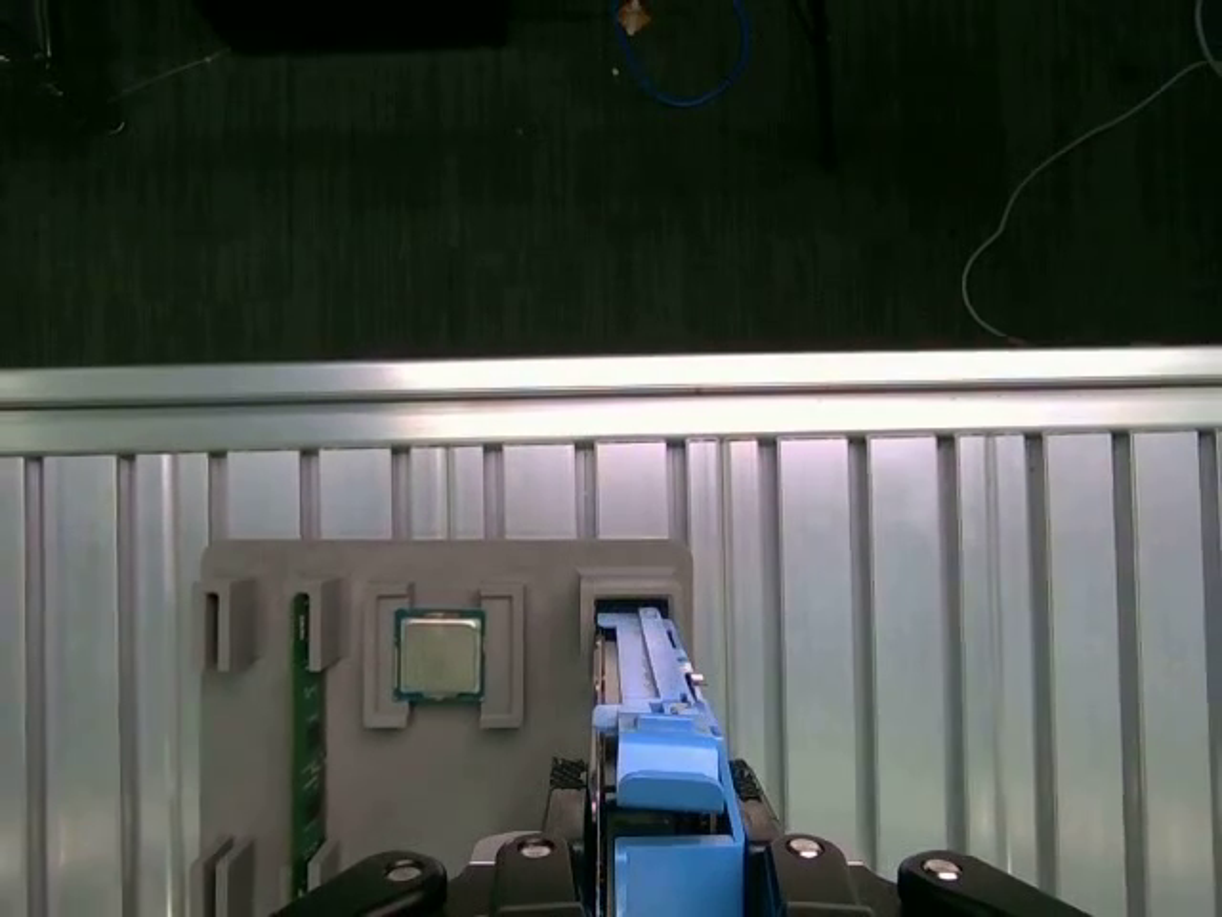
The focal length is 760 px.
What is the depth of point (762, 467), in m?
0.331
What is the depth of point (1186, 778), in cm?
33.1
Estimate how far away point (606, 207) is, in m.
1.134
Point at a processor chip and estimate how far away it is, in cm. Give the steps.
Pixel: (442, 656)
Opposite edges: (440, 610), (440, 702)
Apparent span = 702 - 610 = 92 px
True span ≈ 3.7 cm
Distance = focal length · true span / apparent span = 760 · 3.7 / 92 = 30.6 cm
